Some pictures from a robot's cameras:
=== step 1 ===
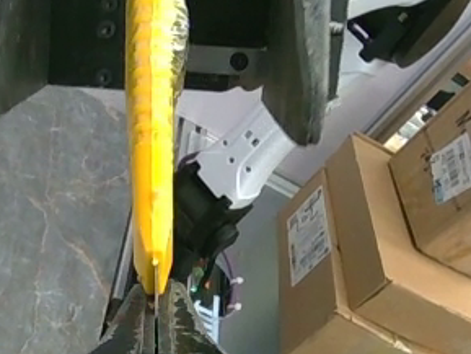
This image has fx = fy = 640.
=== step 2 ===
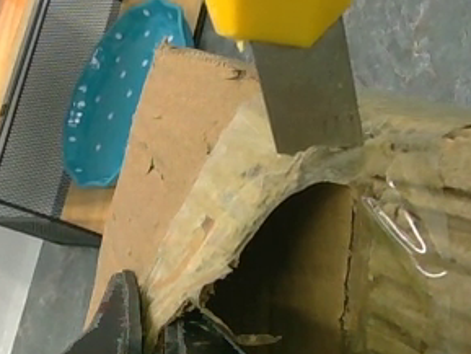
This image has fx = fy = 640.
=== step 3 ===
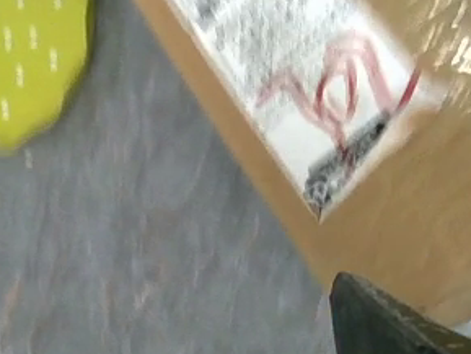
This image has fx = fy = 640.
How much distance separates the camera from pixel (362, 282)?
Approximately 13.6 cm.

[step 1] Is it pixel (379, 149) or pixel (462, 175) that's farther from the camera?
Pixel (379, 149), it's more distant.

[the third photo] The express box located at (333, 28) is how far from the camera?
I'd estimate 21.0 cm.

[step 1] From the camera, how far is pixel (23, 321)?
Maybe 58.1 cm.

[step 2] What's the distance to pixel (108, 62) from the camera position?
Roughly 68.1 cm.

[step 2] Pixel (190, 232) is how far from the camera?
About 11.6 cm from the camera.

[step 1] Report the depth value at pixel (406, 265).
The camera is 71.2 cm from pixel (406, 265).

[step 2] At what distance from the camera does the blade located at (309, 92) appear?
Estimated at 9.4 cm.

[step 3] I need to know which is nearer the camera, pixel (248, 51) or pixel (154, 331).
Pixel (248, 51), I think.

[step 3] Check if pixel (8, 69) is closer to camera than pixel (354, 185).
No

